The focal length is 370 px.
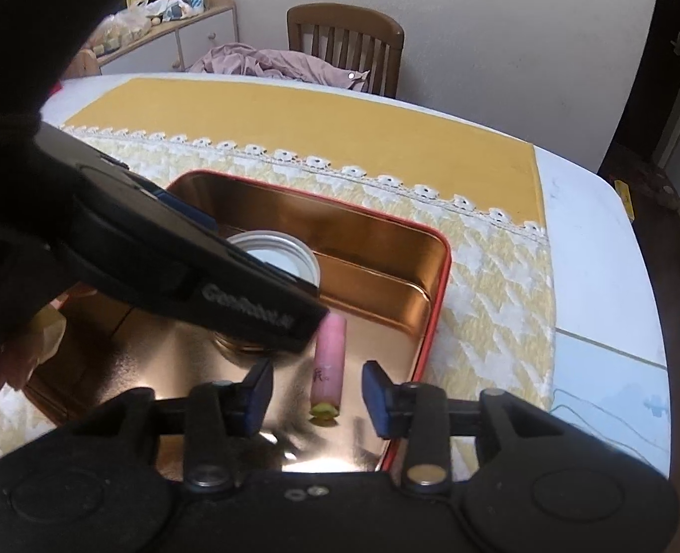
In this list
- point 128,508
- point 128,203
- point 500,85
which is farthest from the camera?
point 500,85

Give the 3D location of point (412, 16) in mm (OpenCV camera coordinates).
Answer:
(223, -761, 877)

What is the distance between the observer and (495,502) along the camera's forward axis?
0.155 ft

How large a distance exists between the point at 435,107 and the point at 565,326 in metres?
1.02

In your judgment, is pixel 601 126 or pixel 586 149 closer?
pixel 601 126

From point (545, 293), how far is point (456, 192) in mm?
127

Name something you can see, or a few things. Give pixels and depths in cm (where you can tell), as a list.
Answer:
- pink tube (328, 363)
- tin (434, 321): 16.8 cm

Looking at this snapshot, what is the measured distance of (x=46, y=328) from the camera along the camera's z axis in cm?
10.8

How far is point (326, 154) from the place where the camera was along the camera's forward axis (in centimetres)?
36.0

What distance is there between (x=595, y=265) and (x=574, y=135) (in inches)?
37.34

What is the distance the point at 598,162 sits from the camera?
972 mm

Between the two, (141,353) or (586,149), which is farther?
(586,149)

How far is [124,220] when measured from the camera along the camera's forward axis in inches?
2.79

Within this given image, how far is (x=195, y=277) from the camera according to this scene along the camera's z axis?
86mm

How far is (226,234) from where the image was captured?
26.8 cm

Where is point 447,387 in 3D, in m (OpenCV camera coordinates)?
(0.066, 0.067, 0.210)

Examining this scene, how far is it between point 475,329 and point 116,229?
0.22 m

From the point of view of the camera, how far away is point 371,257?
0.791ft
